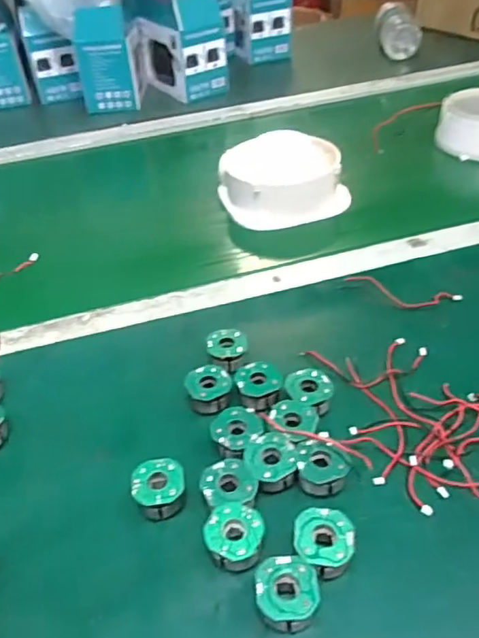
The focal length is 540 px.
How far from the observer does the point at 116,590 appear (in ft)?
0.936

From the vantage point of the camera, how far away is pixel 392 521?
317 mm

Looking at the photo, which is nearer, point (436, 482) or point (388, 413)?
point (436, 482)

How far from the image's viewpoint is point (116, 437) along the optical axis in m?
0.373

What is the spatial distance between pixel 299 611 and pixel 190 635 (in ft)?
0.200

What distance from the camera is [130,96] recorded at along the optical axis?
0.866m

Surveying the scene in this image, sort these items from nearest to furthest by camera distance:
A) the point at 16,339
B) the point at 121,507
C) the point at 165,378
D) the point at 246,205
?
the point at 121,507 < the point at 165,378 < the point at 16,339 < the point at 246,205

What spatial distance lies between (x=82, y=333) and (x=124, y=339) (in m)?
0.039

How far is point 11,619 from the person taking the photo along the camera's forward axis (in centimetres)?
26.9

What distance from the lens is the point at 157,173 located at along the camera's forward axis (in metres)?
1.073

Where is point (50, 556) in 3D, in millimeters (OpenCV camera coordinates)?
(-103, 129, 292)

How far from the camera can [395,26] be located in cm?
96.1

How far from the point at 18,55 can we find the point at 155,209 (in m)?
0.382

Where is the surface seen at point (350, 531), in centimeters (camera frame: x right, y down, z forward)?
(5.8, 11.3, 29.0)

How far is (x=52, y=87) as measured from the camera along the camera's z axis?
0.919m

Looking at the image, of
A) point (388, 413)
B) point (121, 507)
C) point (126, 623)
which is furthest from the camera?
point (388, 413)

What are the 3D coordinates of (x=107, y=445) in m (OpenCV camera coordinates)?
(-0.090, 0.087, 0.368)

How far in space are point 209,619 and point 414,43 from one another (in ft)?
3.336

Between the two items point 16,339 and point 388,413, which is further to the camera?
point 16,339

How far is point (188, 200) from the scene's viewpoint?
43.26 inches

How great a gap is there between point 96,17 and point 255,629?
809mm

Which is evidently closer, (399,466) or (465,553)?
(465,553)

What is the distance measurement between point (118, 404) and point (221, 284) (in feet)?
0.514
